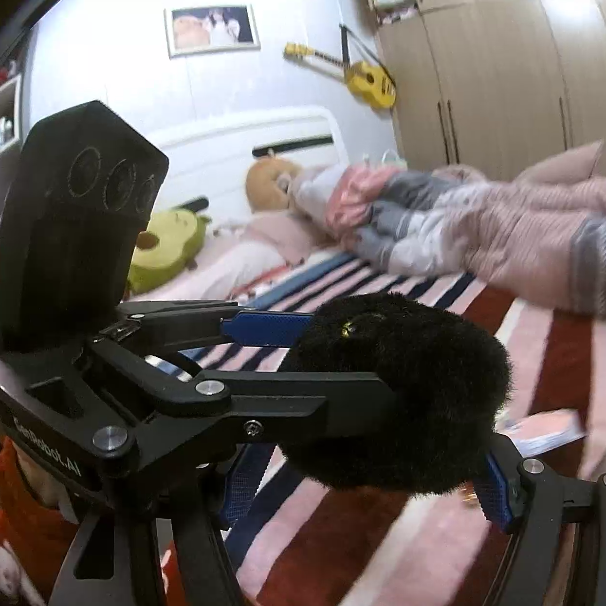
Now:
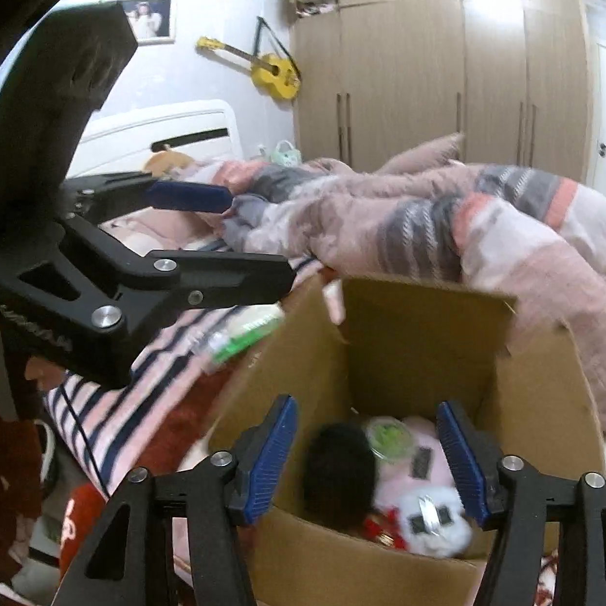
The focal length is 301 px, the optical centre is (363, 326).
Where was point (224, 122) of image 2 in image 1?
[327, 129]
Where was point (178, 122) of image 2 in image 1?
[279, 128]
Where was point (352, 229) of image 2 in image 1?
[529, 246]
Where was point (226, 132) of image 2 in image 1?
[330, 140]
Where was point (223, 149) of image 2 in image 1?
[330, 157]
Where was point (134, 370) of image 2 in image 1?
hidden
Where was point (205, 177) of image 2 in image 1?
[328, 181]
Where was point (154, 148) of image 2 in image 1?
[256, 154]
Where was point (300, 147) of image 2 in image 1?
[404, 157]
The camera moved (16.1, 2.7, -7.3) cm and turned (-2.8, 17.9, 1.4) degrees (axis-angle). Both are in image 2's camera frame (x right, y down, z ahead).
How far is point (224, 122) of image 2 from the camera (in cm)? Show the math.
Match in image 1: (327, 129)
Lens distortion: too large to triangulate
Depth ≈ 126.5 cm
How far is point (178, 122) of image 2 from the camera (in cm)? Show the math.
Match in image 1: (279, 128)
Lens distortion: too large to triangulate
Depth ≈ 100.2 cm
